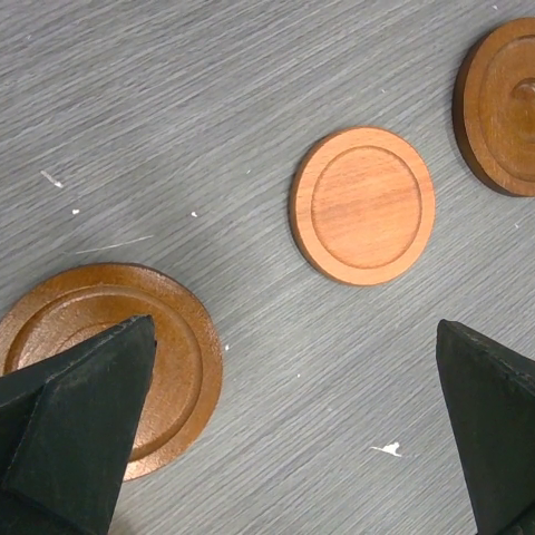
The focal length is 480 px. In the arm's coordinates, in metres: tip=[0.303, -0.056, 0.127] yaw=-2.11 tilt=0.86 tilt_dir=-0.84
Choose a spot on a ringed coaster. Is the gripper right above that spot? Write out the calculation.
Ringed coaster: pixel (526, 86)
Going straight down, the gripper lands at: (228, 290)
Gap right in the picture ≈ 0.188 m
Gap up in the picture ≈ 0.123 m
Picture right, in the arm's axes = (cos(yaw), sin(yaw)) = (cos(-2.11), sin(-2.11)) = (-0.513, -0.858)
Picture up, in the arm's axes = (-sin(yaw), cos(yaw)) = (0.858, -0.513)
Move = gap right * picture right + gap up * picture up = 0.188 * (-0.513, -0.858) + 0.123 * (0.858, -0.513) = (0.009, -0.224) m
Goal = tip + move = (0.303, -0.056) + (0.009, -0.224) = (0.312, -0.280) m
Distance to move = sqrt(0.009^2 + (-0.224)^2) = 0.224 m
Lined up (within 0.02 m)? 0.224 >= 0.02, so no
